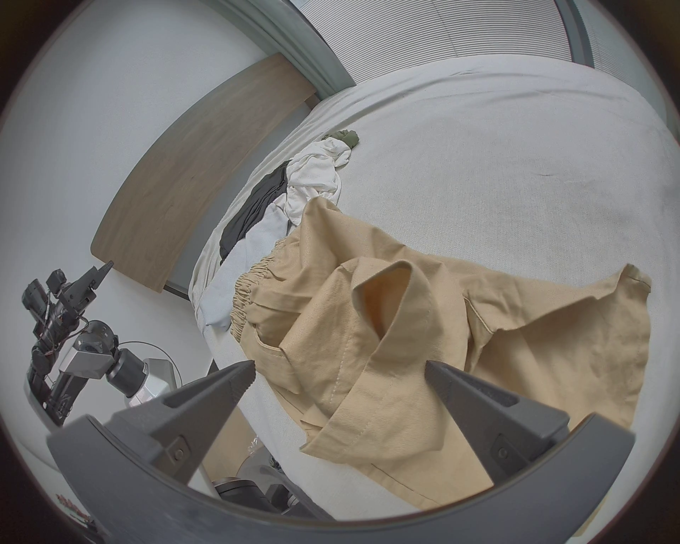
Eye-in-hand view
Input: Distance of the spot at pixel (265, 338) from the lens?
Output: 153 millimeters
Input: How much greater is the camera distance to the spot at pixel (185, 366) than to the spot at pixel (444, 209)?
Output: 593 millimeters
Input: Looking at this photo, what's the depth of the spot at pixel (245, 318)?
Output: 184 millimeters
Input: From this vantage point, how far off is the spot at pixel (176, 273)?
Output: 666 millimeters
